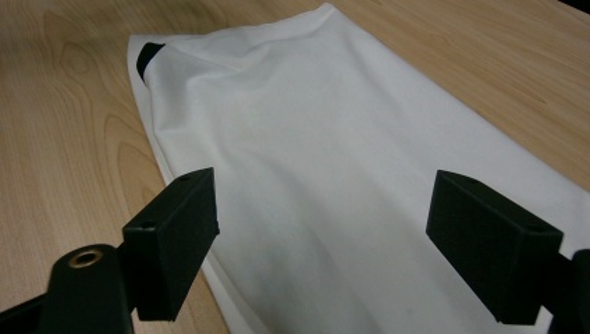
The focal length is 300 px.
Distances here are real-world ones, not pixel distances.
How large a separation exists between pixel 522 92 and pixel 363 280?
21.7 cm

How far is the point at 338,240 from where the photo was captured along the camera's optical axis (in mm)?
156

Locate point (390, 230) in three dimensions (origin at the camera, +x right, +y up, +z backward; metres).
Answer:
(0.051, -0.034, -0.162)

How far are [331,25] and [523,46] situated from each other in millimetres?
187

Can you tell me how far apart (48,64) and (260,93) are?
0.165 meters

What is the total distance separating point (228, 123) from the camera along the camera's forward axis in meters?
0.198

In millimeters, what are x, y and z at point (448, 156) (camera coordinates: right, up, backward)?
(100, 6, -194)

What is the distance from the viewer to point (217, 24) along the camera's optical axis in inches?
10.73

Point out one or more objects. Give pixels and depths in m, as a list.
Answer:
- cloth (334, 152): 0.191 m

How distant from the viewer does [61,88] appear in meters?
0.212

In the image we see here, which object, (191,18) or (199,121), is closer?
(199,121)

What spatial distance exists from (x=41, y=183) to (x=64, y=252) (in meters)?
0.049

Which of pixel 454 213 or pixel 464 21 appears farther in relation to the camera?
pixel 464 21

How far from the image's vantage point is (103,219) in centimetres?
15.8

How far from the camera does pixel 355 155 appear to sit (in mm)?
191

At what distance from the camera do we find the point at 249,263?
146 millimetres

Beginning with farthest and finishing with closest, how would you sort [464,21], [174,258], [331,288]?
[464,21]
[331,288]
[174,258]

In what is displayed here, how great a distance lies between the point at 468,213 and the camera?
0.080 metres
